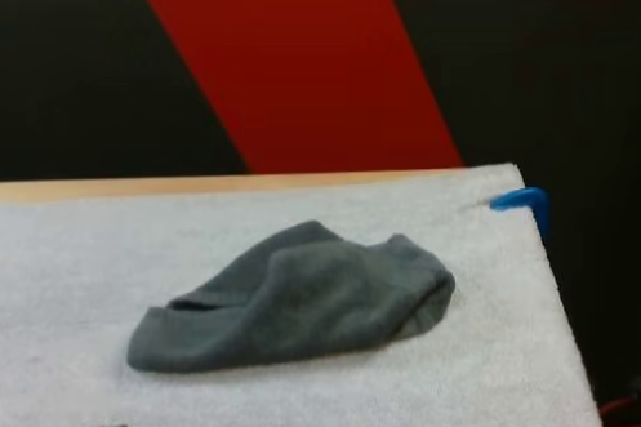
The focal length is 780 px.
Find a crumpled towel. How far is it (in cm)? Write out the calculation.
Pixel: (293, 297)
Endpoints: (146, 315), (447, 268)
Span in pixels = sqrt((447 - 146)**2 + (315 - 268)**2) = 305 px
Real span ~ 23.2 cm
Distance from the camera = focal length * real span / span in pixels = 780 * 23.2 / 305 = 59.3 cm
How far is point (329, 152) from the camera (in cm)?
106.0
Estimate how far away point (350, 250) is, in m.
0.611
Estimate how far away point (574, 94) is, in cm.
100.7
